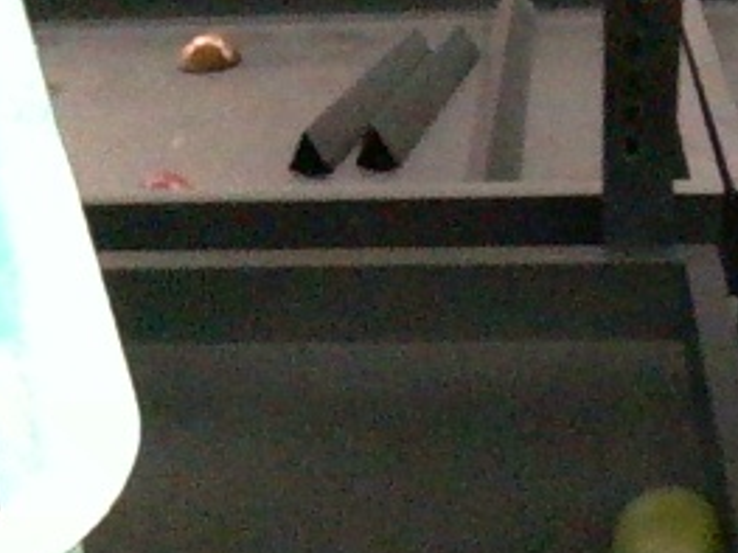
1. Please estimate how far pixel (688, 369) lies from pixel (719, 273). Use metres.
About 0.077 m
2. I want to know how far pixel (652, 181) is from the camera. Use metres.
About 0.816 m
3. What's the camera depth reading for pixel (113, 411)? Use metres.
About 0.258 m
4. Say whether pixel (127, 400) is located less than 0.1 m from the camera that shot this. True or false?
False
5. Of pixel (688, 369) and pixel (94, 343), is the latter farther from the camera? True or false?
False
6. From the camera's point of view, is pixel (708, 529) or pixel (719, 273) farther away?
Pixel (719, 273)
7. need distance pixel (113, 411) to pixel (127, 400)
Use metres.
About 0.006 m
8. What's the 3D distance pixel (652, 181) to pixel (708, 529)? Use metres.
About 0.303 m
